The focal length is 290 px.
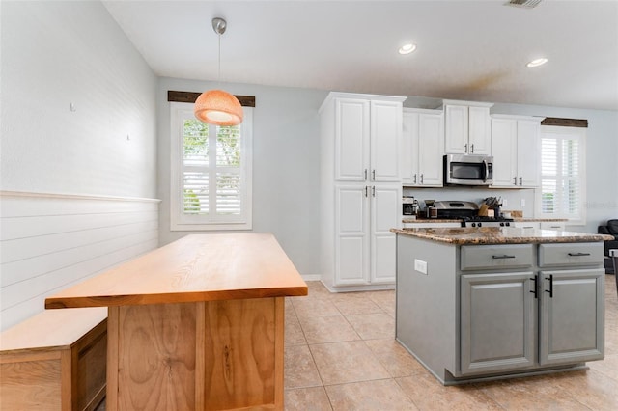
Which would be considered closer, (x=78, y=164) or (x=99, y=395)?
(x=99, y=395)

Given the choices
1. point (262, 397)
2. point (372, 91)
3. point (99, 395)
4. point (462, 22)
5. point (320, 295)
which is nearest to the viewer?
point (262, 397)

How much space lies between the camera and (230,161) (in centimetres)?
402

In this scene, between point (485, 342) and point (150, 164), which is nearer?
point (485, 342)

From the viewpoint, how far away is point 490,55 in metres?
3.28

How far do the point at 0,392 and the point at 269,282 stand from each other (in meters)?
1.33

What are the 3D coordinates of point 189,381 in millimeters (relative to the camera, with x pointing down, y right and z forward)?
(709, -480, 1157)

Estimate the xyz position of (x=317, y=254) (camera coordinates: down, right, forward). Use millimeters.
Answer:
(723, 122, 4262)

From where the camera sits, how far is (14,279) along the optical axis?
5.06ft

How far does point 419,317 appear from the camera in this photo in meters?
2.03

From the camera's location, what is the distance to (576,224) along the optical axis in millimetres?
5043

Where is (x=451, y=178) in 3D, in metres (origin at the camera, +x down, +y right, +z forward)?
(-0.40, 2.07, 4.17)

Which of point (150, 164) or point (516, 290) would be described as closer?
point (516, 290)

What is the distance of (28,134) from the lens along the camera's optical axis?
164 cm

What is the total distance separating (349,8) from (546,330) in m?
2.81

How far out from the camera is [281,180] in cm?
416

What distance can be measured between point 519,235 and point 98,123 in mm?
3297

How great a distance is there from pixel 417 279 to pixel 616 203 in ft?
18.8

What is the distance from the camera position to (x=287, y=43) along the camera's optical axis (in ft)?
9.95

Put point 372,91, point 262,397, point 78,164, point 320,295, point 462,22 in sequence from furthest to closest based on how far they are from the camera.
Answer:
point 372,91, point 320,295, point 462,22, point 78,164, point 262,397

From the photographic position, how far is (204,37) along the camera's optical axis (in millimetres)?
2900

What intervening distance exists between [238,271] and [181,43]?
284 centimetres

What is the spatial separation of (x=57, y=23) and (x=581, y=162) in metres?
7.26
